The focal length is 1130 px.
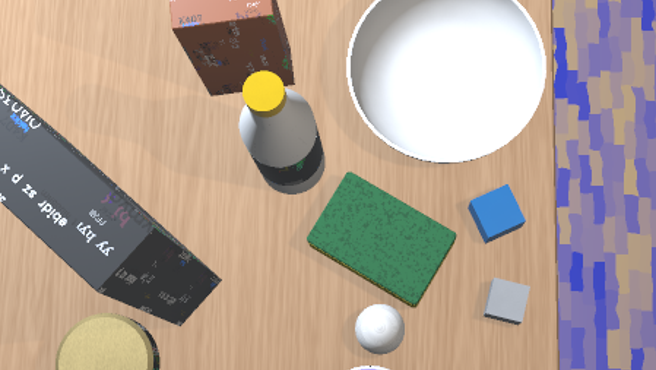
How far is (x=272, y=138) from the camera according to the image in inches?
33.89

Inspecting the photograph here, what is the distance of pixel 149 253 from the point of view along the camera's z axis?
2.499 ft

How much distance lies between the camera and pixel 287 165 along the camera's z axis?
2.985 feet

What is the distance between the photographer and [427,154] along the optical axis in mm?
994

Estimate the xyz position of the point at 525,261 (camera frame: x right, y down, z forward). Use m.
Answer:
(0.174, 0.067, 0.999)

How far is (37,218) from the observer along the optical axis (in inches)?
29.02

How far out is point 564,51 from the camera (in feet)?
6.360

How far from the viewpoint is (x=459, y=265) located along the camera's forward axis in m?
1.002

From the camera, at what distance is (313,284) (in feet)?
3.301

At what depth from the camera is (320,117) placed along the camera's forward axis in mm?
1036

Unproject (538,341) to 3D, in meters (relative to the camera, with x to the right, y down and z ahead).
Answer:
(0.183, 0.136, 0.985)
